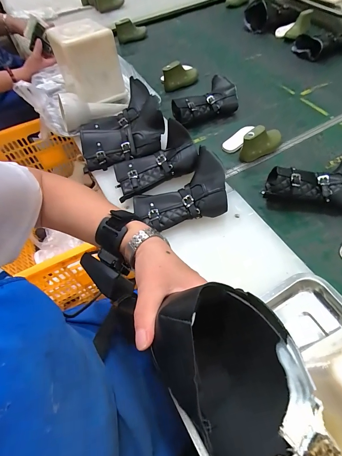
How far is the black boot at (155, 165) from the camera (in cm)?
54.8
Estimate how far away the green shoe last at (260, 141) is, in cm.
64.4
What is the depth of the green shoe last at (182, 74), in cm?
84.1
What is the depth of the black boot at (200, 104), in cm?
74.8
